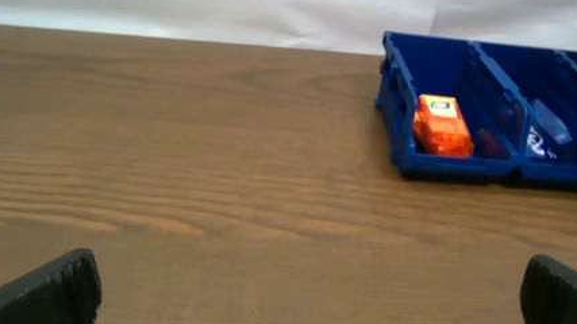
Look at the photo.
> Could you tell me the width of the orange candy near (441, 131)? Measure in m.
About 0.046 meters
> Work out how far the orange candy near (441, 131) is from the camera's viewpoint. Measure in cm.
About 38.7 centimeters
